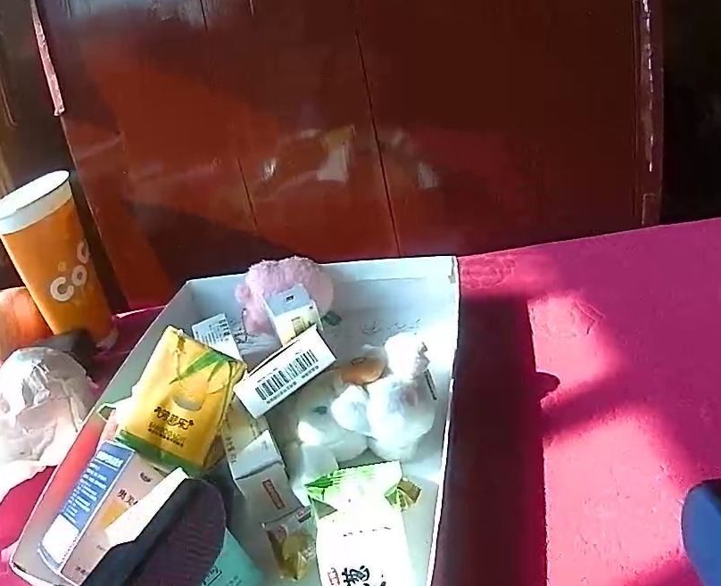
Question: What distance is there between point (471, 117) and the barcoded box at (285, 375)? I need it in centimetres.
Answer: 28.2 cm.

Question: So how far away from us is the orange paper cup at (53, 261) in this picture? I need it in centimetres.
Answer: 43.4 cm.

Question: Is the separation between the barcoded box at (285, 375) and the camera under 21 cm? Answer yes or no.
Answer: No.

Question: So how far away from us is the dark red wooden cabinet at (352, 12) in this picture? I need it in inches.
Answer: 15.9 in.

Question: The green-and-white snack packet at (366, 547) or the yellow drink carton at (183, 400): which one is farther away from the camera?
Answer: The yellow drink carton.

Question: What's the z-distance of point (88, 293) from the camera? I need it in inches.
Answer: 18.5 in.

